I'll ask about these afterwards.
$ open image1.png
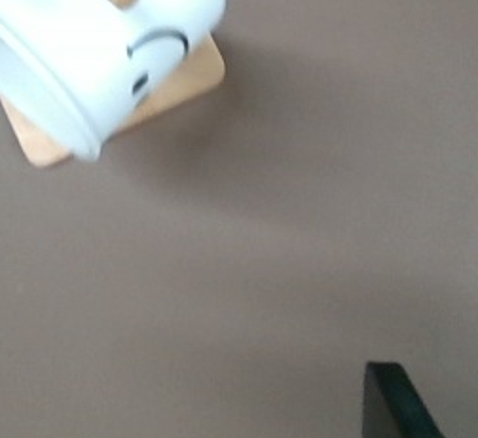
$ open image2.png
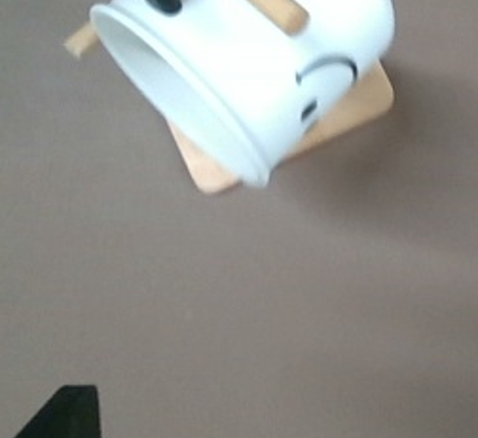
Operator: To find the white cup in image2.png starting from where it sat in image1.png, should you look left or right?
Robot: Right
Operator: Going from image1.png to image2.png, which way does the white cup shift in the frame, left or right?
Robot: Right
